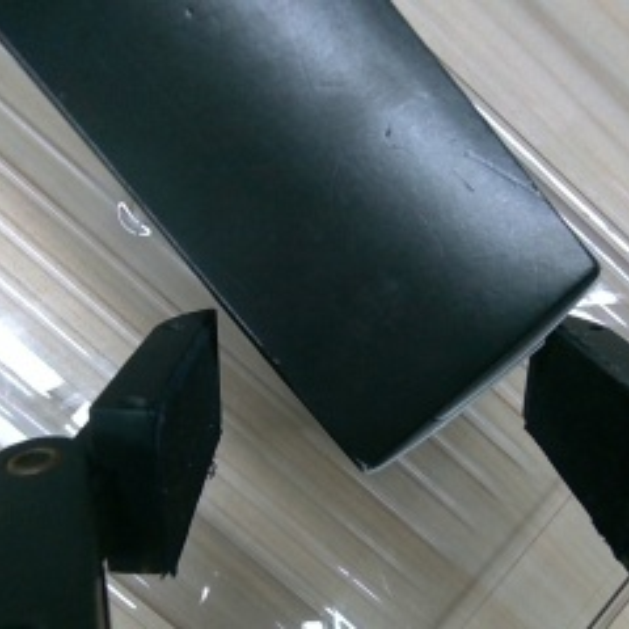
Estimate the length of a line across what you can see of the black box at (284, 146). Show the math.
Actual size ≈ 5.2 cm
Edge pixels: (170, 242), (416, 37)
Size in the image = √((416 - 170)² + (242 - 37)²) = 320 px
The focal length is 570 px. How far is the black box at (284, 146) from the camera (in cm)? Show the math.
Depth = focal length · actual size / size in the image = 570 · 5.2 / 320 = 9.3 cm
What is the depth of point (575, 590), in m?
0.149
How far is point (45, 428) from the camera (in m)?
0.138
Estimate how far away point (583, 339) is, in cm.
8.9
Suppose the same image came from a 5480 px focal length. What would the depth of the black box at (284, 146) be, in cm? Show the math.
Depth = focal length · actual size / size in the image = 5480 · 5.2 / 320 = 89.0 cm
